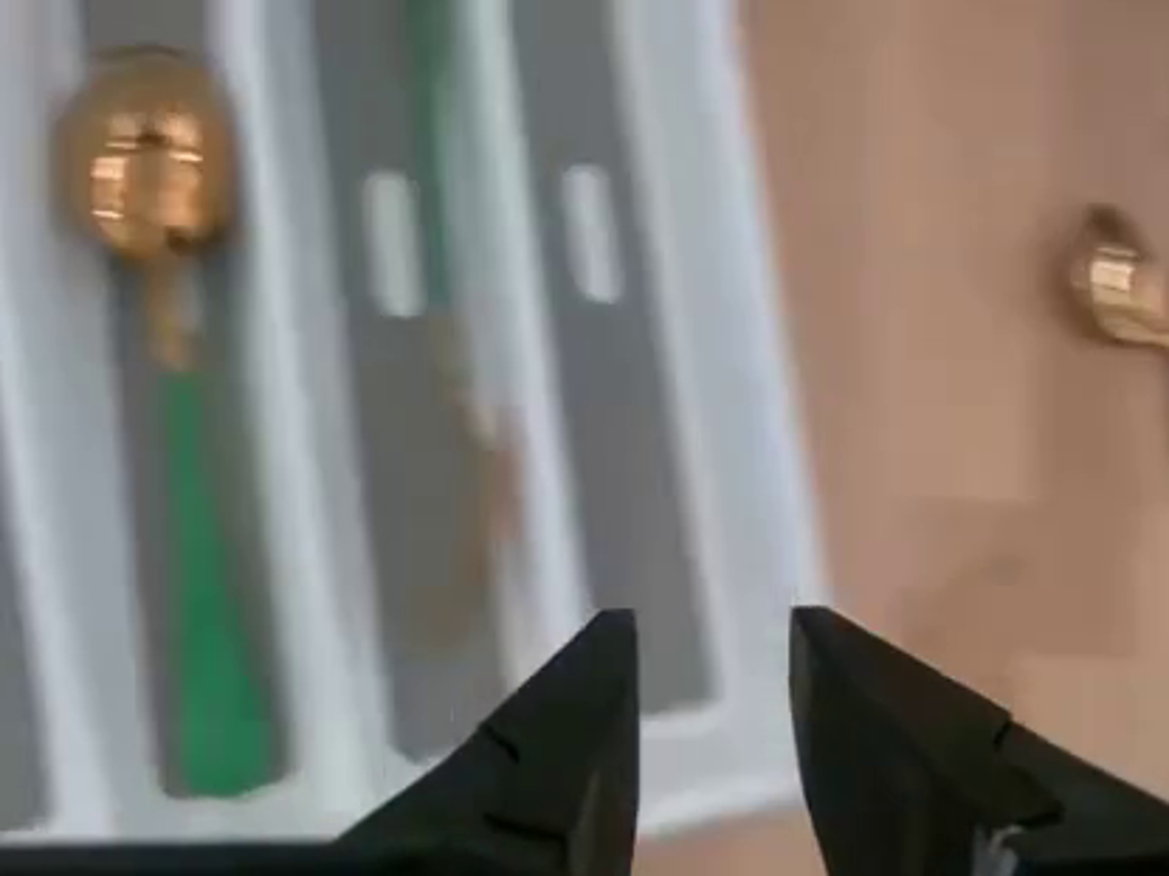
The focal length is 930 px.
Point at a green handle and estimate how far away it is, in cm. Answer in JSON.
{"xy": [226, 736], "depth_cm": 24.0}
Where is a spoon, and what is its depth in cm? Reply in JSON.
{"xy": [1116, 280], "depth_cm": 31.9}
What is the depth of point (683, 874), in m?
0.27
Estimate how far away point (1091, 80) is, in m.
0.33
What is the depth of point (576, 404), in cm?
27.3
